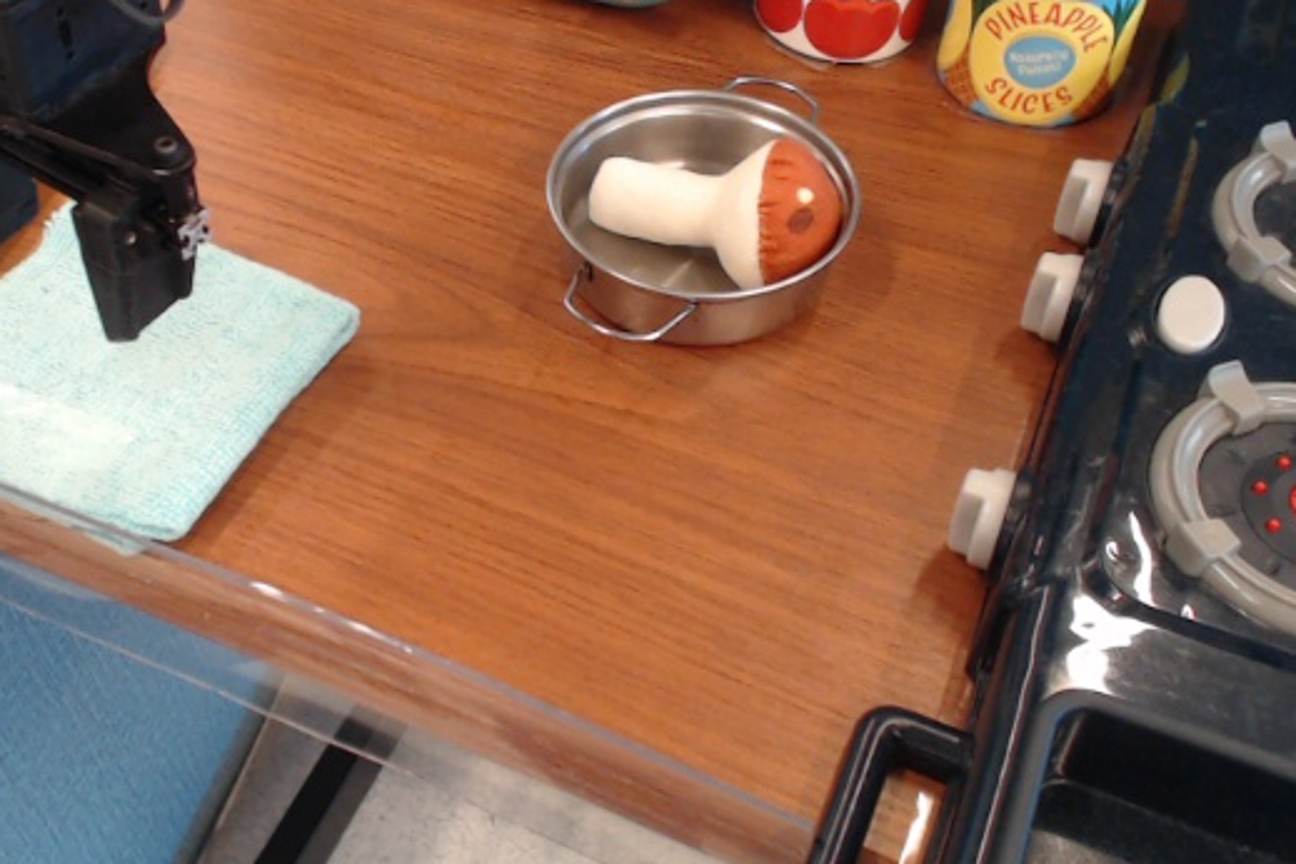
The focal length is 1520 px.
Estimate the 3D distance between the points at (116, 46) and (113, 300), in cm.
6.3
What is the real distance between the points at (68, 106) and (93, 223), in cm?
2.8
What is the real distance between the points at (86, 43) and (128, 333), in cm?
7.5
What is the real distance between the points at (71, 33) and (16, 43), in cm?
1.6
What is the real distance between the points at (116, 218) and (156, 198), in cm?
1.2
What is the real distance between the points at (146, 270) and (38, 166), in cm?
3.7
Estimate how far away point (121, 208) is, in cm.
35.7
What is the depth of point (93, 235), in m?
0.363
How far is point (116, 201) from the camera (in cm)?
35.8
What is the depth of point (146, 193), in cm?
36.0
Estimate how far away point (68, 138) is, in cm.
35.1
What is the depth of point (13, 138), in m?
0.377
